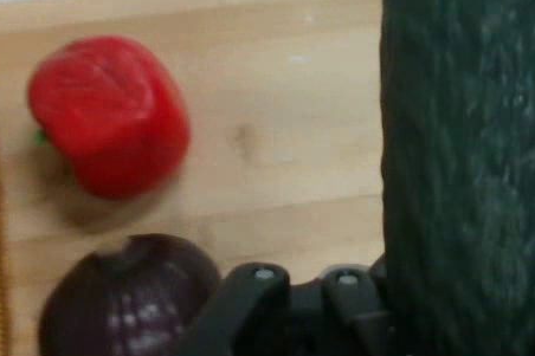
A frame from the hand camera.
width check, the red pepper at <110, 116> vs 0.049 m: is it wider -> yes
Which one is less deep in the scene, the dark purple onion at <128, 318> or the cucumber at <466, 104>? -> the cucumber
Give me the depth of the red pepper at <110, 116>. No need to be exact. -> 0.33 m
